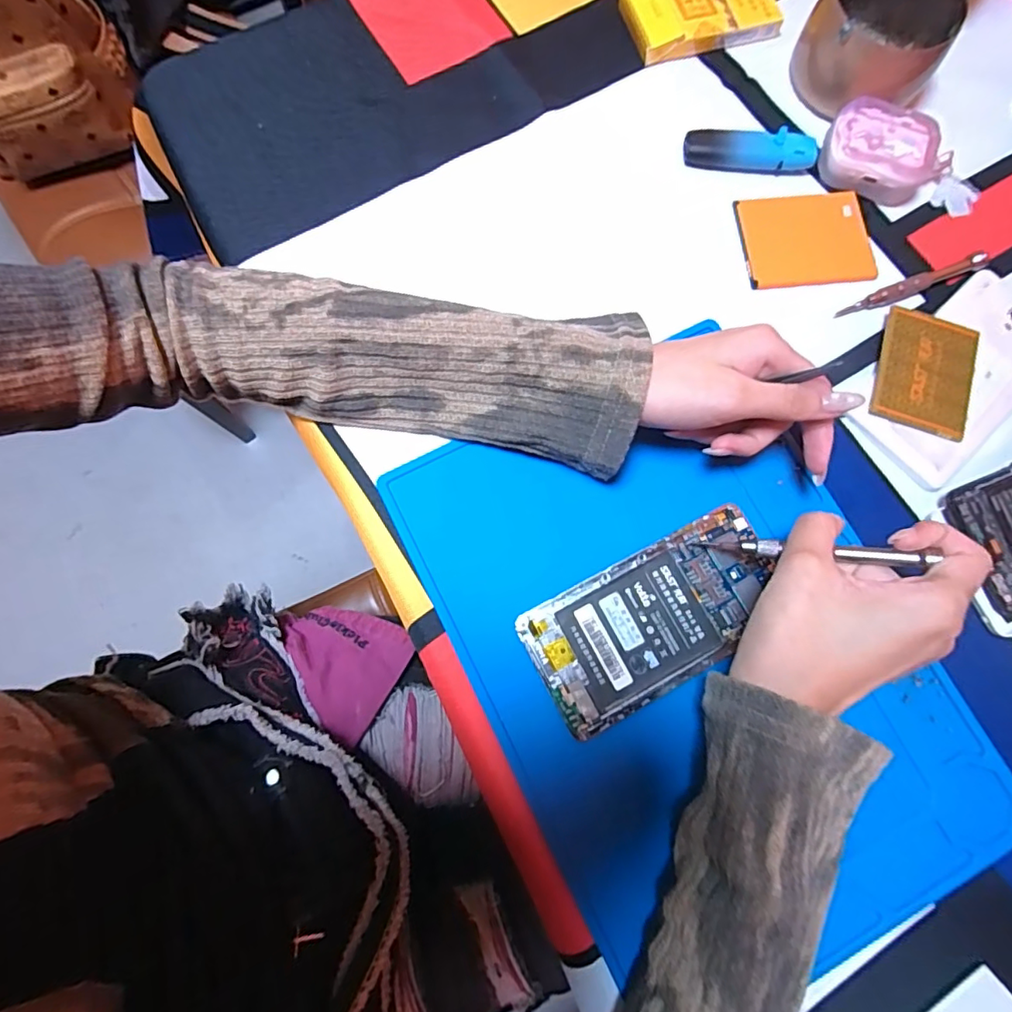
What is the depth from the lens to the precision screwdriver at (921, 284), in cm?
33.2
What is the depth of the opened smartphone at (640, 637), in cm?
28.4
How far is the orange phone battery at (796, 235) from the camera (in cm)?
34.2
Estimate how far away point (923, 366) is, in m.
0.313
